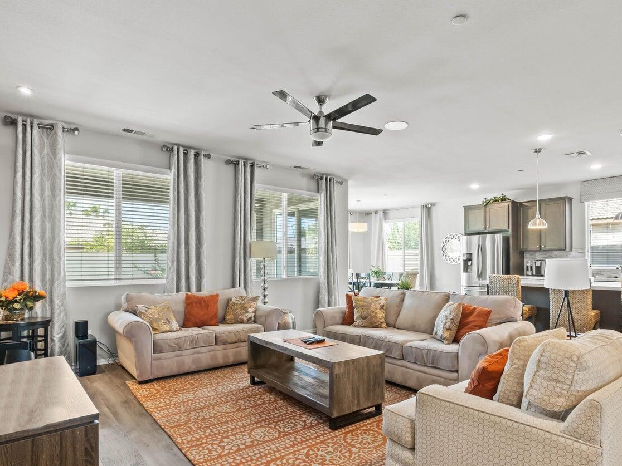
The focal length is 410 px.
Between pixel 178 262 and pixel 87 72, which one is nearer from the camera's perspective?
pixel 87 72

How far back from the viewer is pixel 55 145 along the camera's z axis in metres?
4.83

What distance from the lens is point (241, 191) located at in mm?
6116

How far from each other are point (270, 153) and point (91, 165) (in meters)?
2.14

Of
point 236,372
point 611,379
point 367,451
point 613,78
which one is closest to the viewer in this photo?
point 611,379

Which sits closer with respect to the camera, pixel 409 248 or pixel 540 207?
pixel 540 207

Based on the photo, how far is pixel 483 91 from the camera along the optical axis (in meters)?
3.50

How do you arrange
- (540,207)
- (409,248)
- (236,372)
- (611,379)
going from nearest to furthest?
(611,379), (236,372), (540,207), (409,248)

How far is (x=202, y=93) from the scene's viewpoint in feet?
12.7

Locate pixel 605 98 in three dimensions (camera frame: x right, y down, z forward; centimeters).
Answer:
(266, -122, 353)

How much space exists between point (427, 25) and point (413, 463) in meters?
2.50

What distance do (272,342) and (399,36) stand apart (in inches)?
104

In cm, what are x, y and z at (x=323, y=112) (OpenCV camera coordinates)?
(14, -117, 411)

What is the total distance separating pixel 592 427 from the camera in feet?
4.23

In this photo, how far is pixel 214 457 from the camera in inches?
102

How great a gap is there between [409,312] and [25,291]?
3733 millimetres

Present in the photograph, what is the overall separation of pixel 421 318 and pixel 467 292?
185 inches

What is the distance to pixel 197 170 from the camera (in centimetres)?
575

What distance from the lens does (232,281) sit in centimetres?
600

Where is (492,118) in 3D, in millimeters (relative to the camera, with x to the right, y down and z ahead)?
(1883, -1185, 4154)

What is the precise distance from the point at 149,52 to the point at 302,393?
2765 mm

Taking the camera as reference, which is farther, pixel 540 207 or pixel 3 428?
pixel 540 207

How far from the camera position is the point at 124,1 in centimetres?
257
